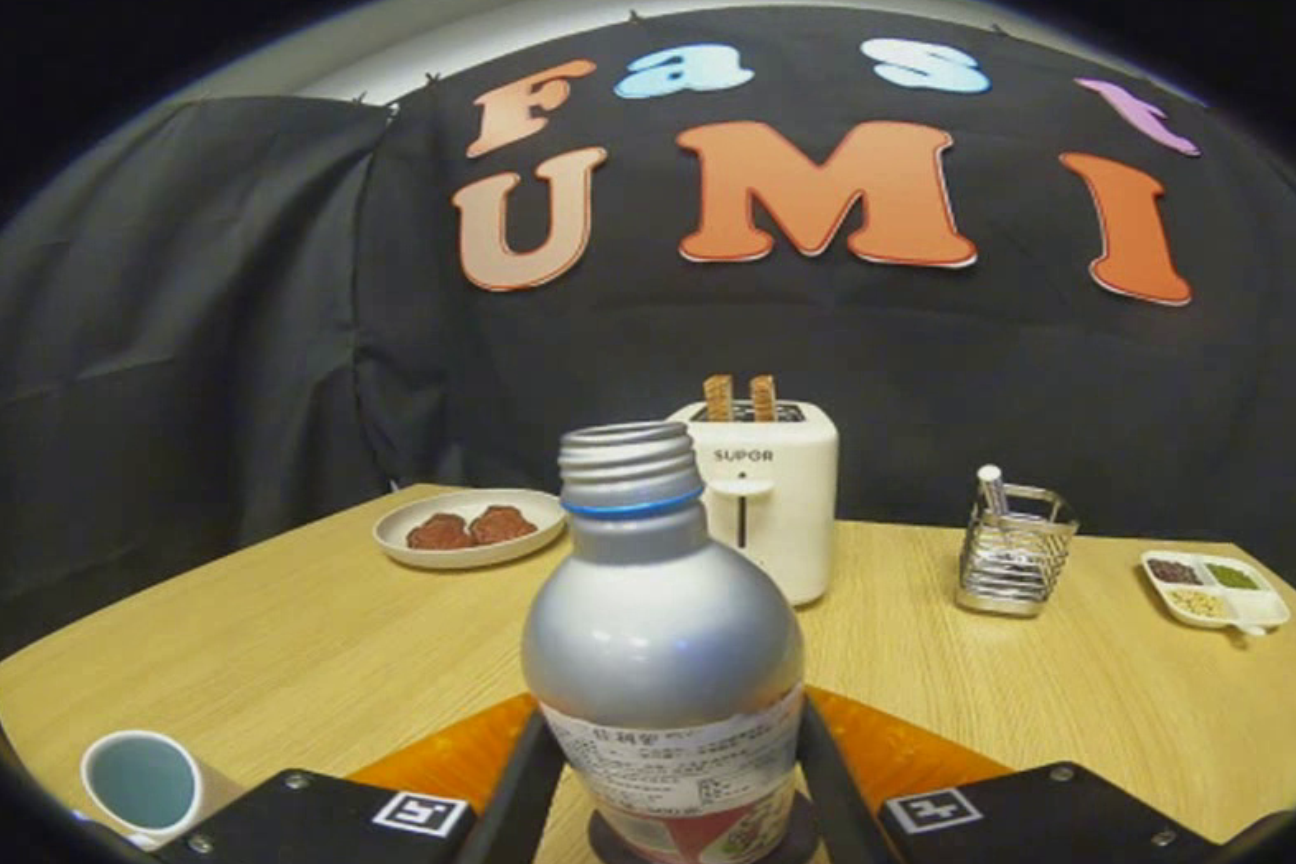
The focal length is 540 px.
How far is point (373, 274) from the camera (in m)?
0.799
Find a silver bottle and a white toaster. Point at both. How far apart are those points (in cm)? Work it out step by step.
Silver bottle: pixel (665, 647), depth ≈ 9.6 cm
White toaster: pixel (770, 498), depth ≈ 40.4 cm
Offset in the image plane ≈ 8.9 cm
Depth offset = 40.4 - 9.6 = 30.8 cm
Distance = √(offset in the image plane² + depth offset²) = √(8.9² + 30.8²) = 32.1 cm
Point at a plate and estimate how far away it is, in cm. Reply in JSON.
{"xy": [469, 530], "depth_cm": 56.9}
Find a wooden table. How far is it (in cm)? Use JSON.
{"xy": [287, 655], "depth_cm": 33.9}
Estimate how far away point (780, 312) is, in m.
0.671
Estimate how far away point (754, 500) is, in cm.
40.4
